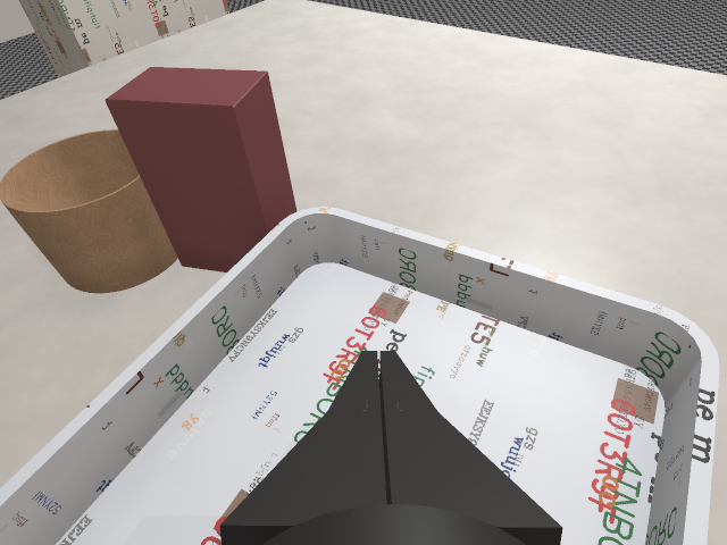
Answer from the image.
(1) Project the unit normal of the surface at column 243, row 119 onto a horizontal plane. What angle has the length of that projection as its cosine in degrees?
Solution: 1
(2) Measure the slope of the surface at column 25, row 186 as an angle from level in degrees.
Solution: 88
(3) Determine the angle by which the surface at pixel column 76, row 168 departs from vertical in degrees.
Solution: 2
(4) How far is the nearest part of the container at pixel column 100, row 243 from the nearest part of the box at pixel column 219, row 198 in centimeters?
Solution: 0.6
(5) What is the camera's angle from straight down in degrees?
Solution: 46
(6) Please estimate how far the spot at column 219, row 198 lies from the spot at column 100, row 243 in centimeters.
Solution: 11.0
